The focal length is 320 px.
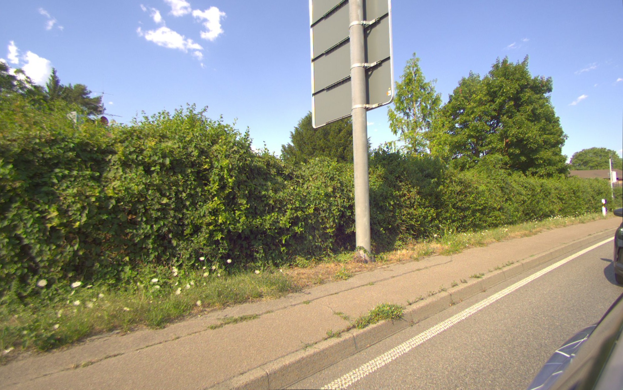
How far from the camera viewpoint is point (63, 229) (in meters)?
3.91

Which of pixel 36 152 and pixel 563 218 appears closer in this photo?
pixel 36 152

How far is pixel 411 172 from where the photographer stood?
864 cm

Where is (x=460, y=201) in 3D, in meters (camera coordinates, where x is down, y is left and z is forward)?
(0.31, -4.65, 9.74)

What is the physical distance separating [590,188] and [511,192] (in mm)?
10164

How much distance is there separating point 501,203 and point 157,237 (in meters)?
12.5

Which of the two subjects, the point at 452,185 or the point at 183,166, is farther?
the point at 452,185

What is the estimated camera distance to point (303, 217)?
20.6ft

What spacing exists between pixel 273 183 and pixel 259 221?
838mm

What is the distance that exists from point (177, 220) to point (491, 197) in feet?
36.4

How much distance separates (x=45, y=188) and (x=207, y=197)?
1971 millimetres

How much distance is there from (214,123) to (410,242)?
5.37 m

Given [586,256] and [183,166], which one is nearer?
[183,166]

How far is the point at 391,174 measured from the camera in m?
8.10

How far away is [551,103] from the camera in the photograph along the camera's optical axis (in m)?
19.9

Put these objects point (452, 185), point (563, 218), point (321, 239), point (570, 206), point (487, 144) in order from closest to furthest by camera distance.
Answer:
point (321, 239) < point (452, 185) < point (563, 218) < point (570, 206) < point (487, 144)

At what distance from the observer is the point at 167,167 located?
4.75m

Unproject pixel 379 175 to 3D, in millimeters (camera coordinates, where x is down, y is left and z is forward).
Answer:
(-394, -1817, 8072)

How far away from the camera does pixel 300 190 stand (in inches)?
255

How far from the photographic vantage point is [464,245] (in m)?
8.08

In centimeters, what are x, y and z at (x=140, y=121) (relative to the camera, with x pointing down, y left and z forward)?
(-101, 250, 482)

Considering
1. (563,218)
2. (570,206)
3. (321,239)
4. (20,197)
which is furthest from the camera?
(570,206)

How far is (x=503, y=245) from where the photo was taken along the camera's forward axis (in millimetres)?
8254
